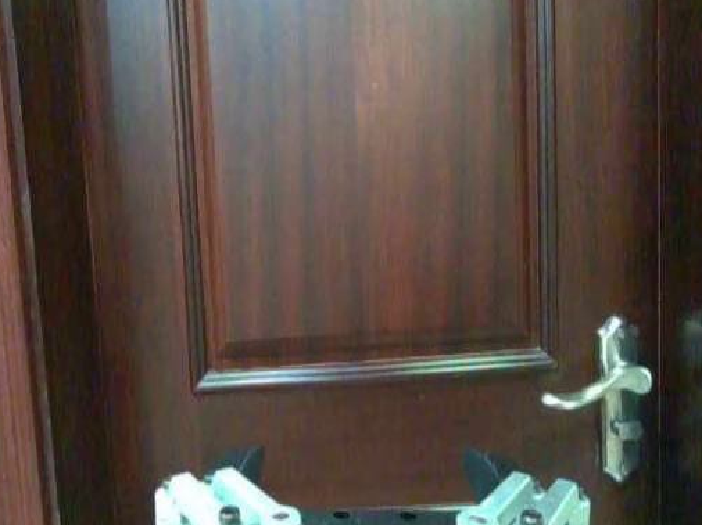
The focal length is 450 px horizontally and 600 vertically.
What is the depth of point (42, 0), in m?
0.487
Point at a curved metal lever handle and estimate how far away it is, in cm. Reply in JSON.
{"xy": [627, 377], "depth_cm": 48.4}
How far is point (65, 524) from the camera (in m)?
0.481
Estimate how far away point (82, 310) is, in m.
0.524
